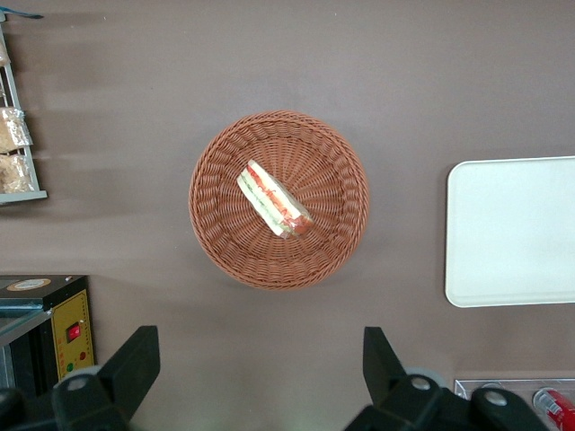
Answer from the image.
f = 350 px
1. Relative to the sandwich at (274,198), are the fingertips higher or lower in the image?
lower
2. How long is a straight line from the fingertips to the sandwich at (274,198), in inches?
approximately 14.3 in
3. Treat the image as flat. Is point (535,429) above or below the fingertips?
below
